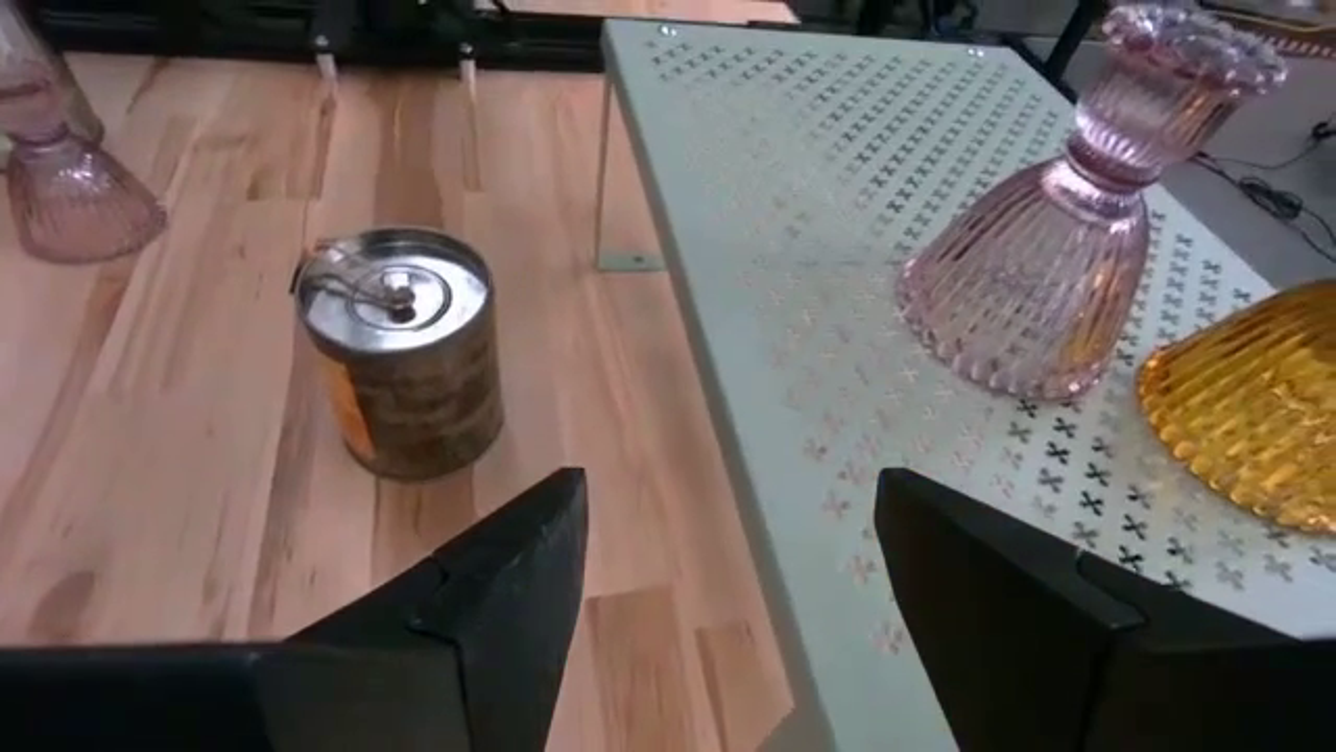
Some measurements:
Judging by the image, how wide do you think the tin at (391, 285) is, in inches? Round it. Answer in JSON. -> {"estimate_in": 3}
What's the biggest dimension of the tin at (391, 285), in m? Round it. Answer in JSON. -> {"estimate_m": 0.11}
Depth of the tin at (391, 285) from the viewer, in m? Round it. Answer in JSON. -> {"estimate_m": 0.27}
